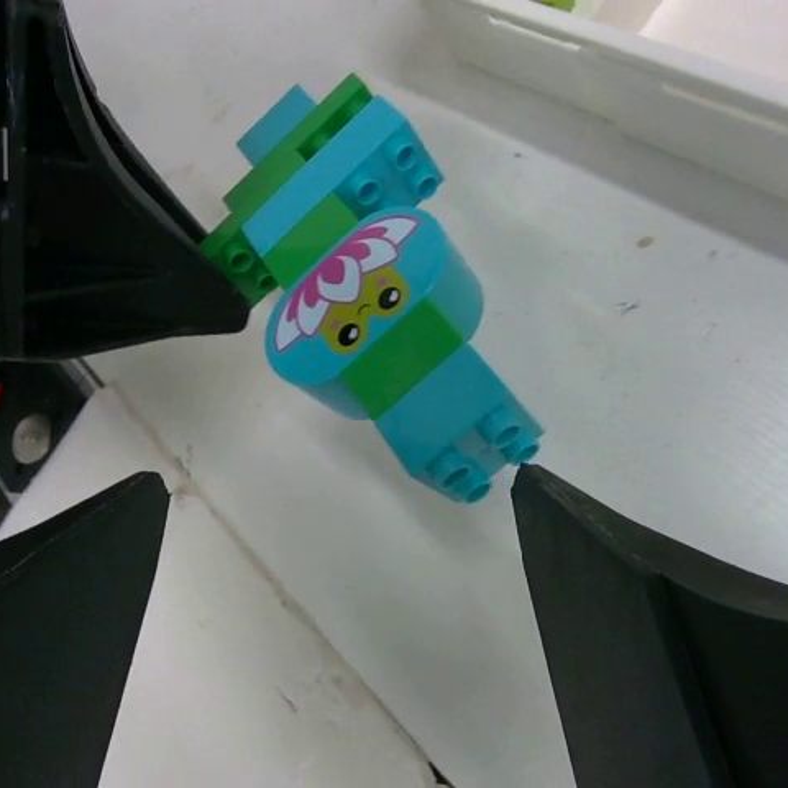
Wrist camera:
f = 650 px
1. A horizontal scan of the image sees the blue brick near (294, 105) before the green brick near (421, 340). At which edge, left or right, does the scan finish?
Right.
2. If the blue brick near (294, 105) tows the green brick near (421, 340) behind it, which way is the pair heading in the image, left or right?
Left.
